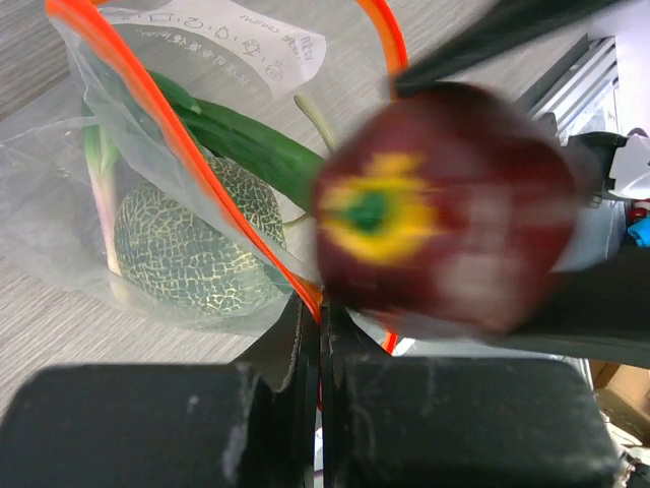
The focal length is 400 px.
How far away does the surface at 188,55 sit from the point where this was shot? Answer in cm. About 31.1 cm
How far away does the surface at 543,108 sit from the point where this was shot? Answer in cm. About 59.7 cm
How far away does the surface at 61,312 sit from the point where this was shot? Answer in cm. About 30.0 cm
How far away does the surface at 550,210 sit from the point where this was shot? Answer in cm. About 9.8 cm
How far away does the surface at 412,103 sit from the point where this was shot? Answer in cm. About 10.3 cm
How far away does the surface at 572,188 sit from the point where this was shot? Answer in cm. About 9.9 cm
